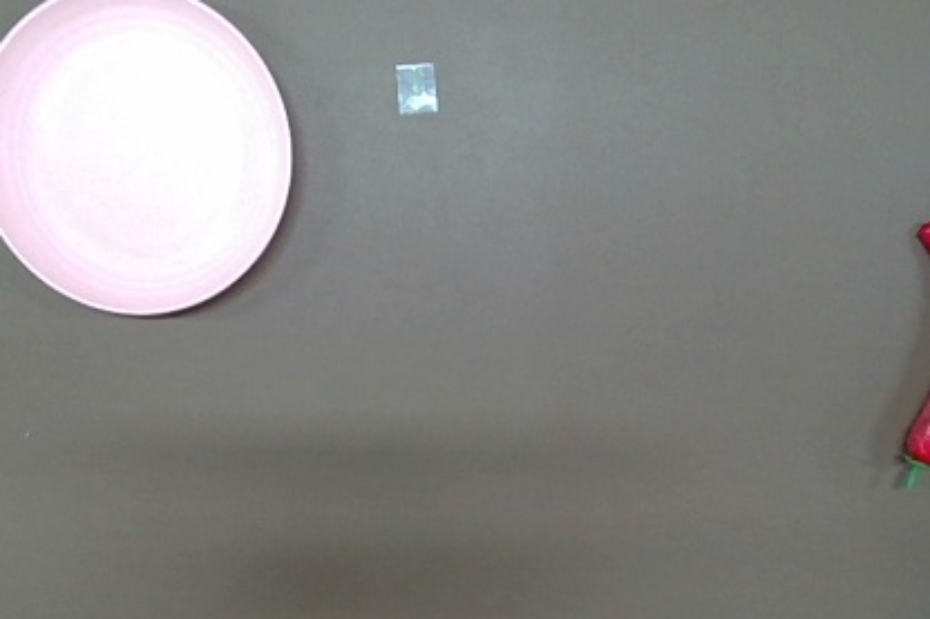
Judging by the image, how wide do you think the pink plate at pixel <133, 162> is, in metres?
0.198 metres
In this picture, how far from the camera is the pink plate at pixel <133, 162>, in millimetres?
550 millimetres
